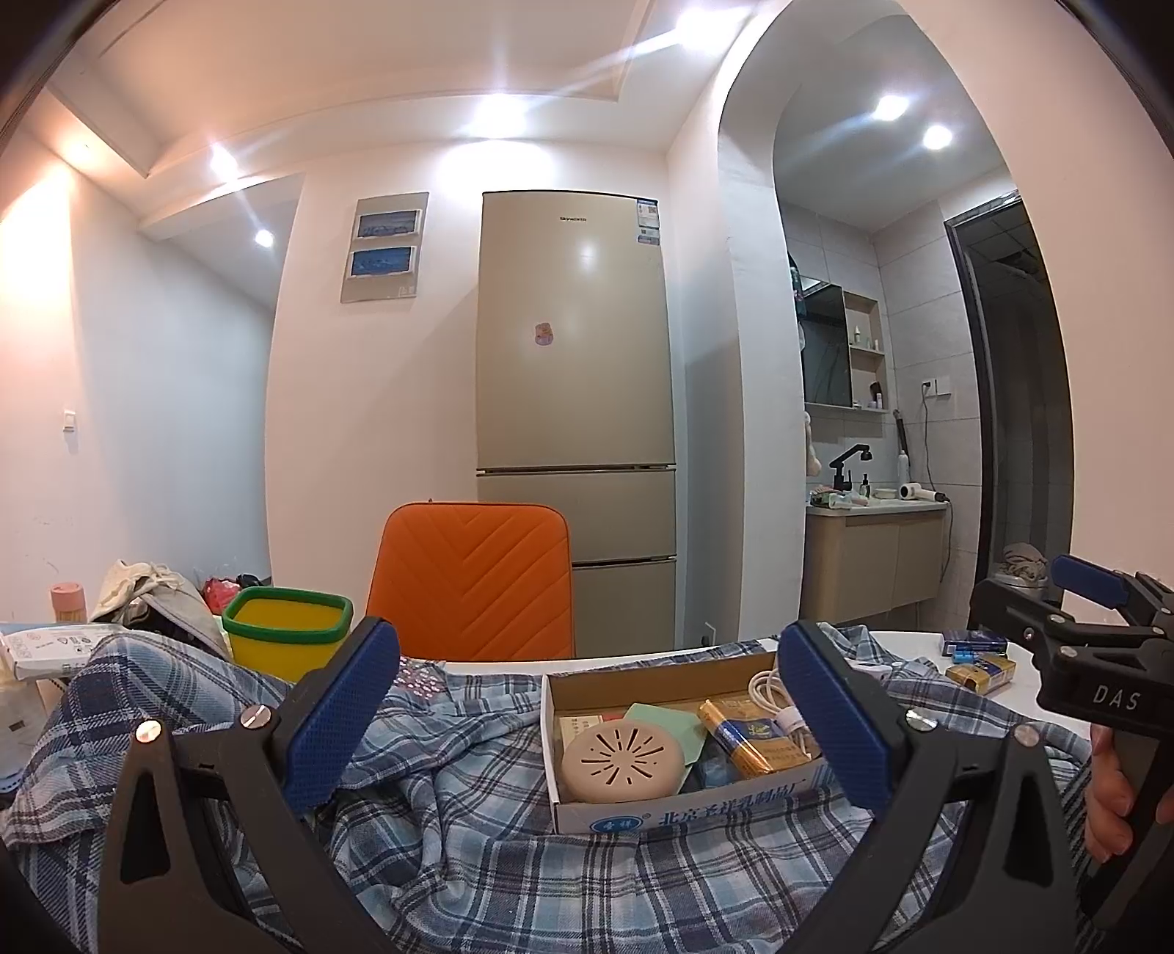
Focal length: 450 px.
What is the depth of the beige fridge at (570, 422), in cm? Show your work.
Physical span ≈ 50.9 cm
Edges: (477, 424), (672, 421)
Span in the image = √((672 - 477)² + (424 - 421)²) = 195 px
Depth = focal length × physical span / span in the image = 450 × 50.9 / 195 = 117.5 cm
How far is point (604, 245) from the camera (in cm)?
113.3
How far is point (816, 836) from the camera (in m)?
0.195
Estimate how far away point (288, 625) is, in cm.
39.8
